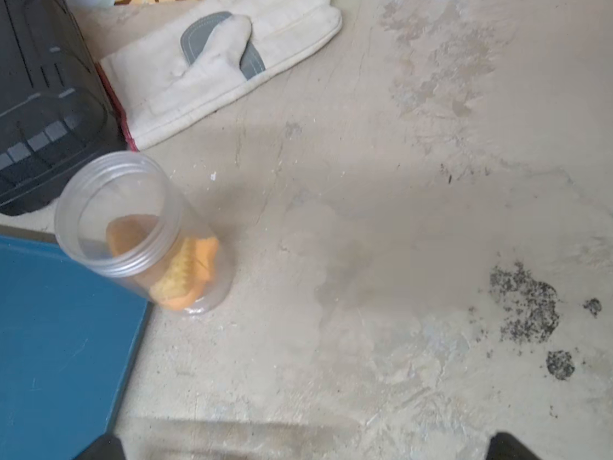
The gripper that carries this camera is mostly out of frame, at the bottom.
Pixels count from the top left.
Along the approach axis only, how far from the fingertips to the jar at pixel <127, 226>?
[A] 5.5 inches
[B] 15.1 inches
[C] 9.1 inches
[D] 3.3 inches
A
The gripper needs to line up with the jar at pixel <127, 226>; what side-to-side move does that take?
[A] 4.2 inches to the right
[B] 4.2 inches to the left
B
